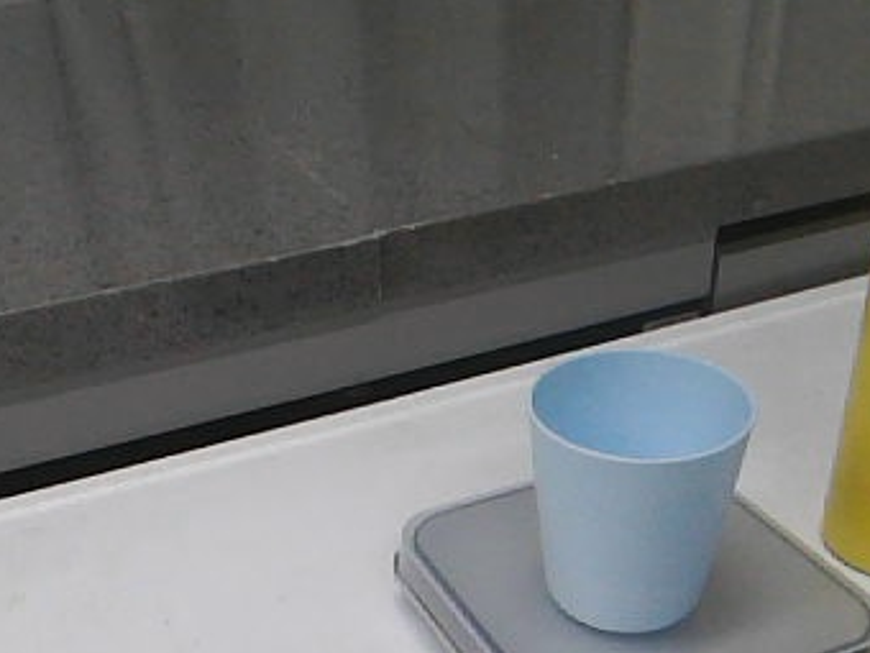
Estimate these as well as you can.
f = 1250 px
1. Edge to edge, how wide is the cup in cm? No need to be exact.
6
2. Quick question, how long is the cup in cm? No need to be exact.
10
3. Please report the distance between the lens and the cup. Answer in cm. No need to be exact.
46
